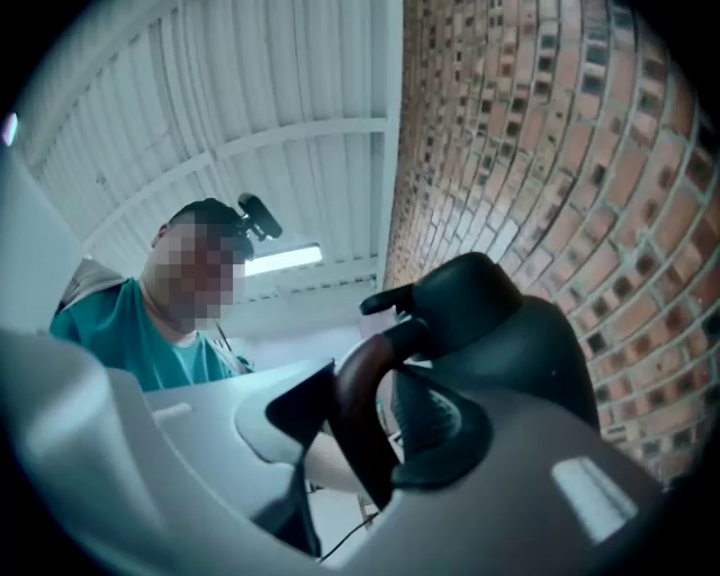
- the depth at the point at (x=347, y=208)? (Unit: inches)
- Around 67.0 inches.
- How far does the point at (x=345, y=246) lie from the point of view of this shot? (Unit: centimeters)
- The point at (x=345, y=246) sits about 209.0 centimeters away.
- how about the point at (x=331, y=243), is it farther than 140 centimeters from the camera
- yep
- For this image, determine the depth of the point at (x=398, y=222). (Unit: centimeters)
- Around 120.4 centimeters.
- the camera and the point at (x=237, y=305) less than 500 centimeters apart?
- yep
